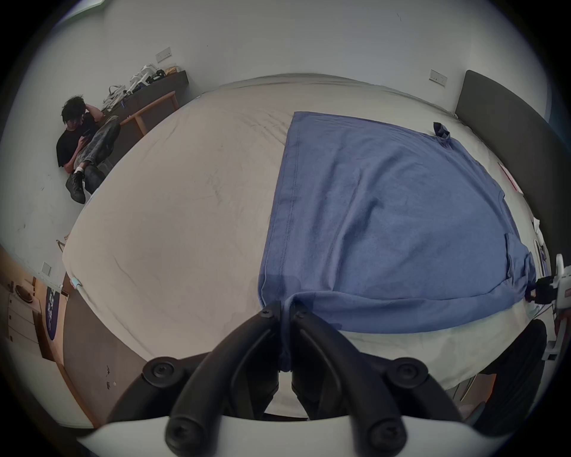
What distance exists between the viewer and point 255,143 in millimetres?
320

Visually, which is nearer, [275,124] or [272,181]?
[272,181]

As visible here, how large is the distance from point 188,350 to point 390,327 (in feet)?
0.699

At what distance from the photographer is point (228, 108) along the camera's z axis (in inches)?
19.78

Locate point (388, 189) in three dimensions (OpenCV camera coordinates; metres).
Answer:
(0.163, -0.062, 0.230)

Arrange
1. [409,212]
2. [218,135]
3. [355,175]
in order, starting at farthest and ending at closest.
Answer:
[218,135] → [355,175] → [409,212]

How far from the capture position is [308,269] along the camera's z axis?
6.75 inches

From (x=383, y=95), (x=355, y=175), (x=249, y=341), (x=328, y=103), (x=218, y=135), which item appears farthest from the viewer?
(x=383, y=95)

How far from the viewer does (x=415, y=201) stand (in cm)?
21.6

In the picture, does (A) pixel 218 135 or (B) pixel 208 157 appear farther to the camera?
(A) pixel 218 135

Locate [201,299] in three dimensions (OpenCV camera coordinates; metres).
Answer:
(-0.095, 0.080, 0.165)

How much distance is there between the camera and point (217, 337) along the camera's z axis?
0.142m

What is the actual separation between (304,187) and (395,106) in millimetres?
709

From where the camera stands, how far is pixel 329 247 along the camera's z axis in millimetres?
183

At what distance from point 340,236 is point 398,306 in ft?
0.324

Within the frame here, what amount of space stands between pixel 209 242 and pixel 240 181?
0.112m

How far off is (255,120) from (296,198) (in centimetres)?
32.1

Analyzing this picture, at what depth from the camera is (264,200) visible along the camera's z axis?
23.2cm

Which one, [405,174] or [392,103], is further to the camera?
[392,103]

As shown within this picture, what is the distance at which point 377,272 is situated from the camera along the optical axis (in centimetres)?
16.2

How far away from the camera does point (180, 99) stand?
1.033m

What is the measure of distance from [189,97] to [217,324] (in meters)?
1.734

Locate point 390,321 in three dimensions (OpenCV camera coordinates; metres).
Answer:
(0.104, 0.091, 0.129)
